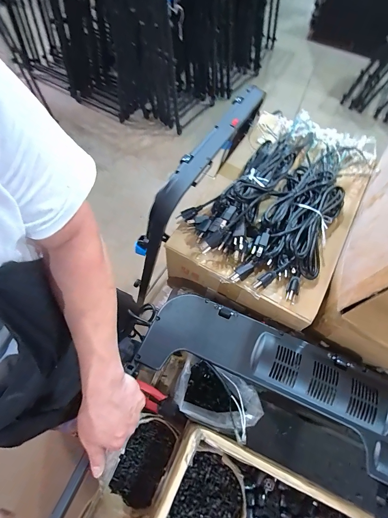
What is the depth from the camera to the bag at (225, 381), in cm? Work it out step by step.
Edge pixels: (177, 379), (259, 420)
Actual size parallel to the image plane: about 20.2 cm
Size in pixels = sqrt((259 - 177)^2 + (420 - 379)^2) = 92 px
Focal length: about 280 px
Distance = focal length * actual size / size in pixels = 280 * 20.2 / 92 = 61.5 cm
